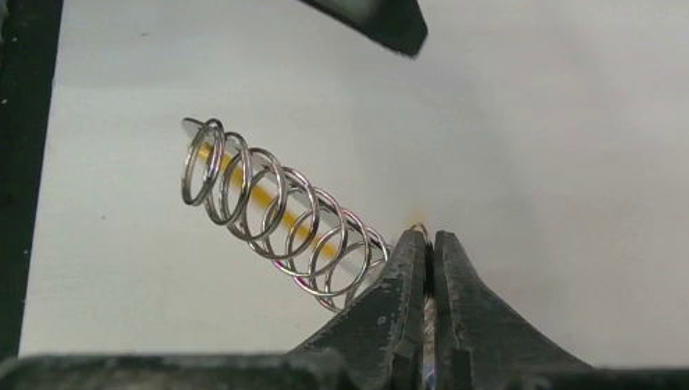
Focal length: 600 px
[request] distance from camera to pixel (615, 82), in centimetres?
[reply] 44.5 cm.
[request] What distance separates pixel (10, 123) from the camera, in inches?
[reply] 14.8 in.
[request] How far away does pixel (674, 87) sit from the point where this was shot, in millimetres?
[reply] 450 mm.
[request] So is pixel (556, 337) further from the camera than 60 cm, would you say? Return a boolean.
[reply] False
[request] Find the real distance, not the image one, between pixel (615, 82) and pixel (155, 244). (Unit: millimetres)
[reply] 351 mm.
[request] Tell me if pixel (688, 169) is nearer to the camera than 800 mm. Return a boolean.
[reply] True
